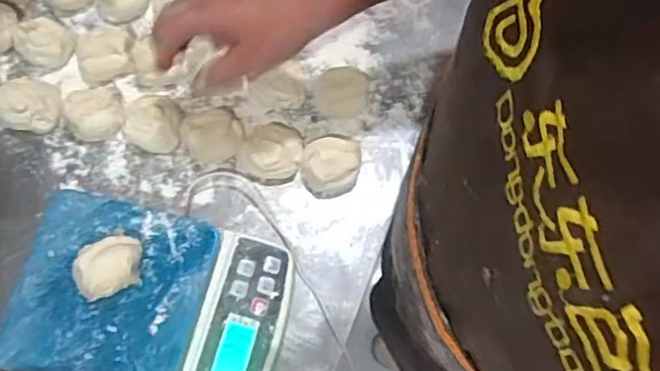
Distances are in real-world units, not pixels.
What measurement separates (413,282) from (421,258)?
4.4 centimetres

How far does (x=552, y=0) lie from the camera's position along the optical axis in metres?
0.261

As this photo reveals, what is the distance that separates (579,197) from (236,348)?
0.329 metres

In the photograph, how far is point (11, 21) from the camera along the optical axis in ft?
1.956

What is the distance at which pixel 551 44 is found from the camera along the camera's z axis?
0.854ft

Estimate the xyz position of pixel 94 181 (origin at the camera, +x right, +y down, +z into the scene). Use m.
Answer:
(-0.222, -0.004, 0.575)

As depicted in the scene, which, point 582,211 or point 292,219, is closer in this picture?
point 582,211

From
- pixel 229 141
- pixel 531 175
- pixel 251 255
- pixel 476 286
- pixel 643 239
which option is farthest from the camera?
pixel 229 141

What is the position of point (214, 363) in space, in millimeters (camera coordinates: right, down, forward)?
(-92, 141, 484)

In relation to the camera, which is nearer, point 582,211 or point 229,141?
point 582,211

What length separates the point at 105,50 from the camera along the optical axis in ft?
1.933

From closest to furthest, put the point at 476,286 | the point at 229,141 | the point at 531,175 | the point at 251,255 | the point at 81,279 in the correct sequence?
the point at 531,175
the point at 476,286
the point at 81,279
the point at 251,255
the point at 229,141

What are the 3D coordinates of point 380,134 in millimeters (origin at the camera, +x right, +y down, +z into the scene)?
(48, -49, 587)

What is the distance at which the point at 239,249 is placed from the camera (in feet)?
1.684

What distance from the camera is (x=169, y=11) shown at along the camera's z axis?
46.4cm

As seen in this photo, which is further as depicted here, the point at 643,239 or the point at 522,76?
the point at 522,76

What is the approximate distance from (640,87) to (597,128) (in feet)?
0.080

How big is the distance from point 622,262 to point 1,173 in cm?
55.0

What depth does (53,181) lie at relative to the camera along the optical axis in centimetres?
57.4

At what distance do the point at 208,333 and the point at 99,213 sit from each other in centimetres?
13.7

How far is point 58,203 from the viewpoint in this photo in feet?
1.698

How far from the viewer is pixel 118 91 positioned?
60.8 centimetres

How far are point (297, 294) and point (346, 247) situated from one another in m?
0.061
